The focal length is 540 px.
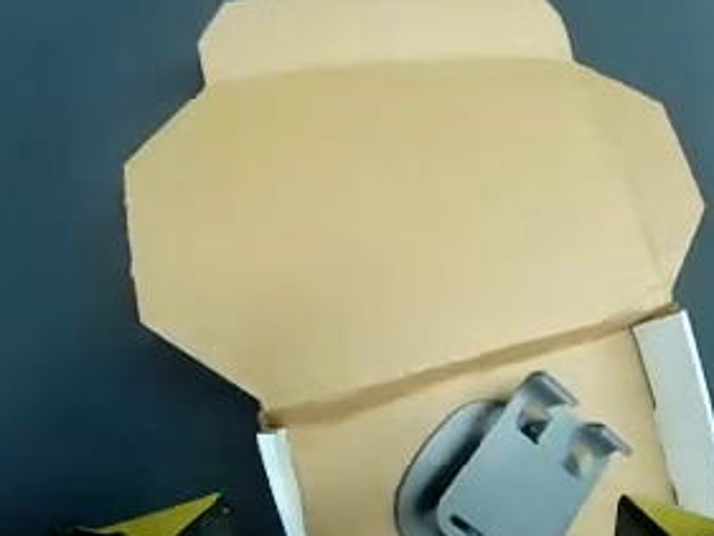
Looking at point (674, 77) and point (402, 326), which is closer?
point (402, 326)

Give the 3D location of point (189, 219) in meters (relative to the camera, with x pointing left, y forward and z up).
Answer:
(0.066, 0.203, 0.020)

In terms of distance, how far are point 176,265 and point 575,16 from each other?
11.49 inches

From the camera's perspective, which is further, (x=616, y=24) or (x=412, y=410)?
(x=616, y=24)

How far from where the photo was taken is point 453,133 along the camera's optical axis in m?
0.229

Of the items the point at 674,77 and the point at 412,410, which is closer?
the point at 412,410

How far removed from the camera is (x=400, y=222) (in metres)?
0.215

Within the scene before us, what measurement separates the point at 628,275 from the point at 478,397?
0.300 feet

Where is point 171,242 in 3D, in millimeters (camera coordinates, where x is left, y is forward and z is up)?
(72, 199, 11)

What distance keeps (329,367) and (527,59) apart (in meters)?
0.179

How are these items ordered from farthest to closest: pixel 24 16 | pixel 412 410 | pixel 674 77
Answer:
pixel 674 77 > pixel 24 16 > pixel 412 410

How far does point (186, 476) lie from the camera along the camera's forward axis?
0.208 m

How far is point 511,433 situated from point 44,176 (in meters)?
0.255

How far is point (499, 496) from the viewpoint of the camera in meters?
0.209

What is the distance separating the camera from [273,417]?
0.648ft

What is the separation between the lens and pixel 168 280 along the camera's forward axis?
195 millimetres

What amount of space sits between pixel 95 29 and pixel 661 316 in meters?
0.347

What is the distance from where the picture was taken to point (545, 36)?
0.253 metres

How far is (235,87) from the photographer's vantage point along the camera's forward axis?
0.220m

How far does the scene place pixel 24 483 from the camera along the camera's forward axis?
7.67 inches

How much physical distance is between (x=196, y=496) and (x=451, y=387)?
0.123m

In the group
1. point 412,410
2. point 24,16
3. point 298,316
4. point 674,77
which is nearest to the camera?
point 298,316

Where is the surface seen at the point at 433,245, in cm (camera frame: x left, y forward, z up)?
(-3.1, 21.4, 0.9)
